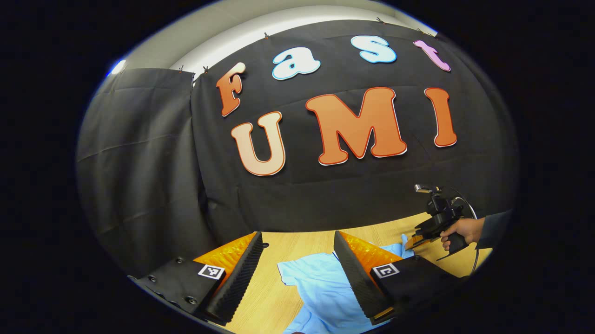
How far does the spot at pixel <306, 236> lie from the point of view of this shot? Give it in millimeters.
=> about 690 mm
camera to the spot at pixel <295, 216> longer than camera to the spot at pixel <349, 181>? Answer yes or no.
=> yes
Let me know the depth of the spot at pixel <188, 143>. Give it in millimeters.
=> about 771 mm
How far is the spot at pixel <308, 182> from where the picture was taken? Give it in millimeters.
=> about 678 mm
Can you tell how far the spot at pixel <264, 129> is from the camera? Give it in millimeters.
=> about 678 mm
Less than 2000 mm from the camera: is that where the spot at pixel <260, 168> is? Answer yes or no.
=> yes
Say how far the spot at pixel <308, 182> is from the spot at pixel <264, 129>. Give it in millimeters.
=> about 358 mm
